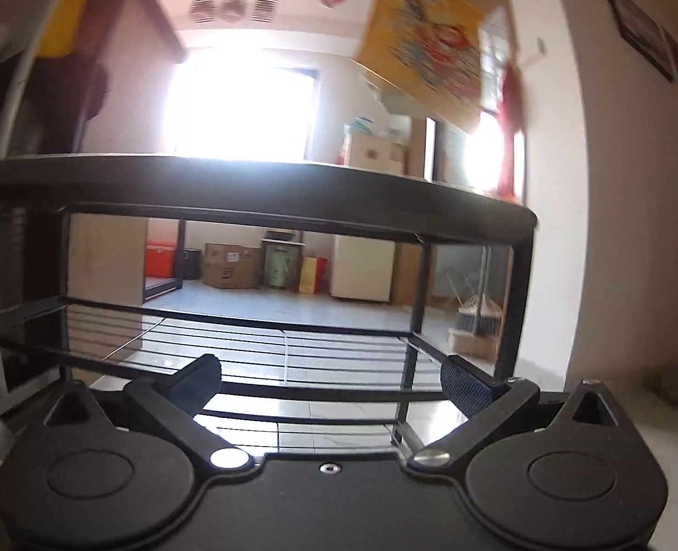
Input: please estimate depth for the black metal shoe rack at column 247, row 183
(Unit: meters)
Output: approx. 0.278 m
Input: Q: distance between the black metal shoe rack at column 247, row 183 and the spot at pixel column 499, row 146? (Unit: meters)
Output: approx. 1.300 m
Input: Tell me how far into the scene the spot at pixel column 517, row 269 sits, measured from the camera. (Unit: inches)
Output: approx. 13.8 in
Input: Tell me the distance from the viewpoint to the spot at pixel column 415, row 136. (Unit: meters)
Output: approx. 2.580 m
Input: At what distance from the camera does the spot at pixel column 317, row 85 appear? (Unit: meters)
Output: approx. 3.204 m
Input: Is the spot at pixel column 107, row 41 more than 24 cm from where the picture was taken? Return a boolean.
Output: true
